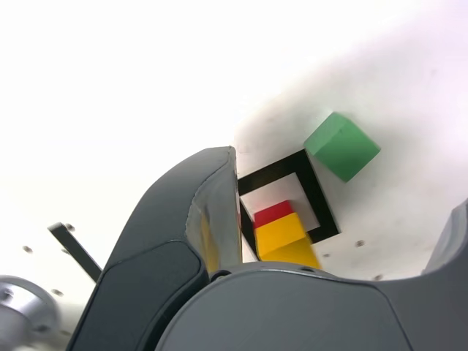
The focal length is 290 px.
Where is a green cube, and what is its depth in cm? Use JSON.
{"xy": [340, 145], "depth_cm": 23.2}
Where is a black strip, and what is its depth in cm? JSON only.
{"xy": [59, 230], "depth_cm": 31.6}
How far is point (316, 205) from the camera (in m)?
0.30
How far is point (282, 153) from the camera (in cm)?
27.6
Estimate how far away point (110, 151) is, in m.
0.28
